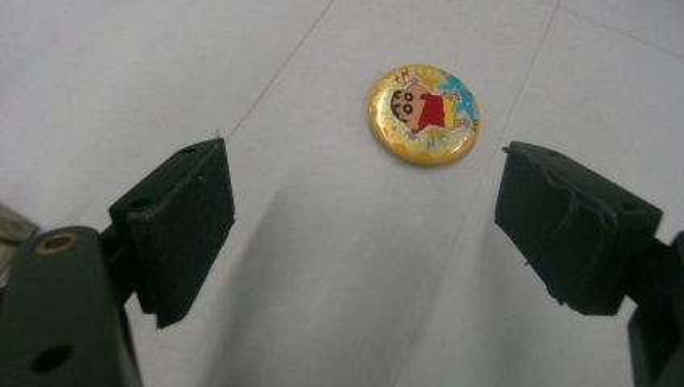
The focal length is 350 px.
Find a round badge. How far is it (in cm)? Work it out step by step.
Location: (423, 113)
Endpoints: (370, 114), (478, 114)
Size in pixels = 478 - 370 = 108 px
Real size: about 4.2 cm
Depth = focal length * real size / size in pixels = 350 * 4.2 / 108 = 13.6 cm
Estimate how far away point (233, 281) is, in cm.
11.6
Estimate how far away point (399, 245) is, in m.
0.122
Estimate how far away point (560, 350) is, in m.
0.113
